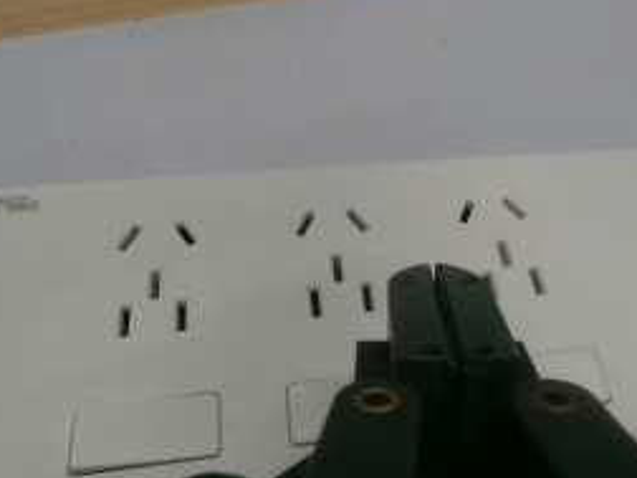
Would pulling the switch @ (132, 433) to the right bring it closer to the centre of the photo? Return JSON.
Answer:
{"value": "yes"}
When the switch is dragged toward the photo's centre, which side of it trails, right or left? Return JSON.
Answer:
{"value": "left"}
